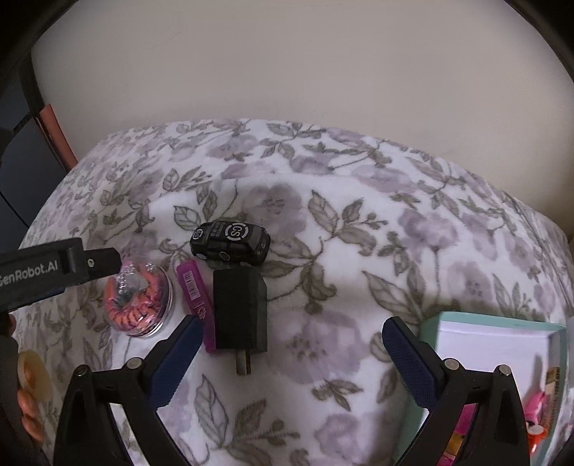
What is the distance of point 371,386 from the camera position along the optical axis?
127 mm

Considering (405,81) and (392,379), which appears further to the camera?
(405,81)

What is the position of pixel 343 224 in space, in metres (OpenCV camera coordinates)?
(0.048, -0.025, 0.197)

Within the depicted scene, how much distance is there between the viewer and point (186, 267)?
17.4cm

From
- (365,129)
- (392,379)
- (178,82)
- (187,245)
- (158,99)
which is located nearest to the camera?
(392,379)

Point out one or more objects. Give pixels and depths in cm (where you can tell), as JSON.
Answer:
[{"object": "case", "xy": [139, 305], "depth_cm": 14.4}, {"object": "car", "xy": [229, 241], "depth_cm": 16.7}, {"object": "teal-rimmed white tray", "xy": [502, 324]}, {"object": "black plug block", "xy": [240, 310], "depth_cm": 12.4}, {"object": "magenta stick", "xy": [197, 301], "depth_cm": 15.8}]

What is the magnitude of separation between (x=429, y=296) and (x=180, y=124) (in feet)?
1.677

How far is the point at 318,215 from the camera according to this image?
0.205 meters

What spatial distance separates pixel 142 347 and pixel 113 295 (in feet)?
0.168

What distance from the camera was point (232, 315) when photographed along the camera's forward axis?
0.123 meters

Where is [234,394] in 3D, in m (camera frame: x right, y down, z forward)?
(-0.040, 0.101, 0.130)

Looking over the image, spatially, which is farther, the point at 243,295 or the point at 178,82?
the point at 178,82

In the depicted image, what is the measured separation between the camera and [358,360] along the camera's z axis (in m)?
0.139

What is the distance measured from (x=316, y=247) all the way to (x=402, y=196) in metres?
0.117

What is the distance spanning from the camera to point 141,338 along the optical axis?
0.152 meters

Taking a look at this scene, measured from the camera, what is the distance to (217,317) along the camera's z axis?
4.84 inches

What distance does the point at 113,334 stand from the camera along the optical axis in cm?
15.2

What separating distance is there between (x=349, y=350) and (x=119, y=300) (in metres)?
0.189
